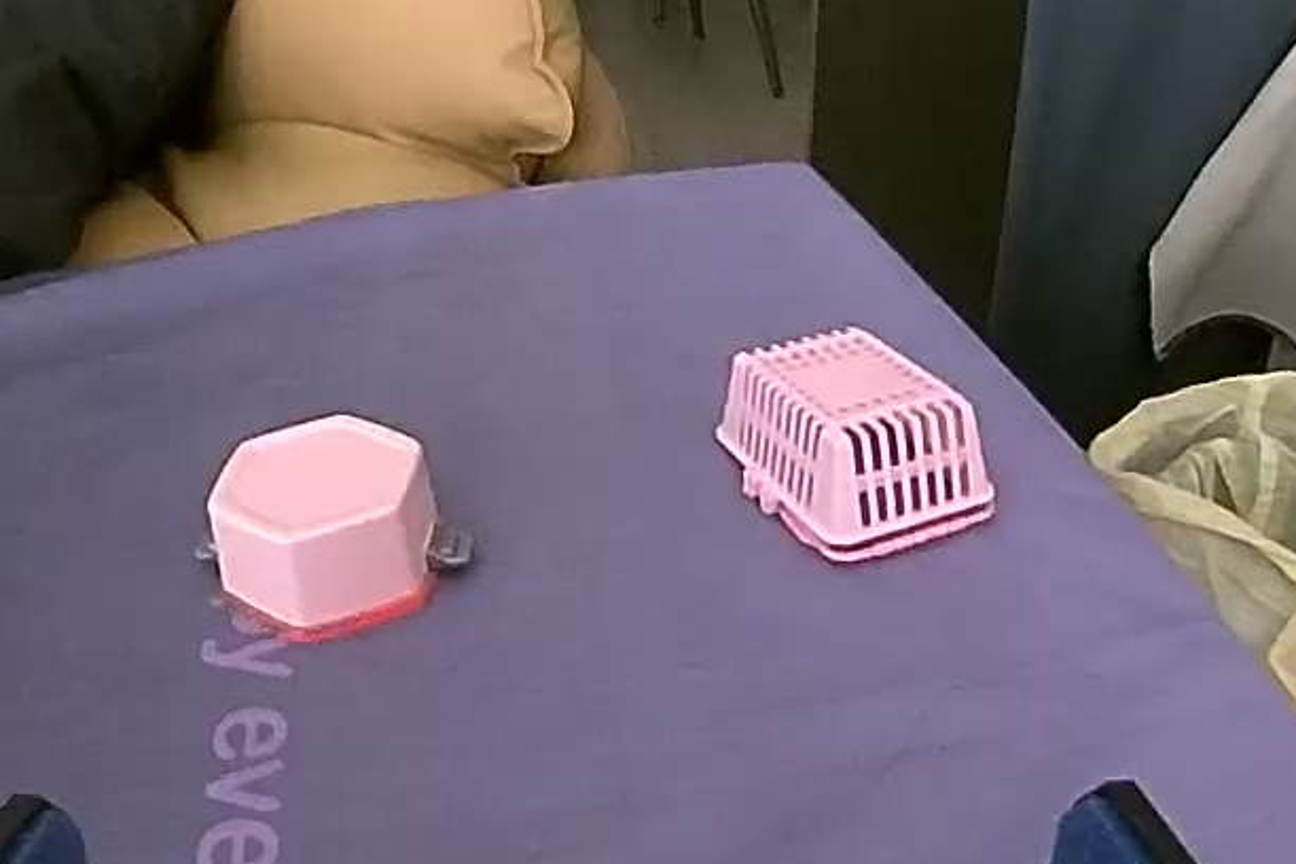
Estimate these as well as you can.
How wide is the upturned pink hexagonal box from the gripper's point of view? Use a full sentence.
The real width of the upturned pink hexagonal box is roughly 65 millimetres.

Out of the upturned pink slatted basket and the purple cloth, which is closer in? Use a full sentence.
Out of the upturned pink slatted basket and the purple cloth, closest to the camera is the purple cloth.

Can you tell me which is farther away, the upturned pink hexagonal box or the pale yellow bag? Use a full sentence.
Of the upturned pink hexagonal box and the pale yellow bag, the one farther from the camera is the pale yellow bag.

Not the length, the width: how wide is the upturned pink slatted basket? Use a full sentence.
The upturned pink slatted basket has a width of 73 millimetres.

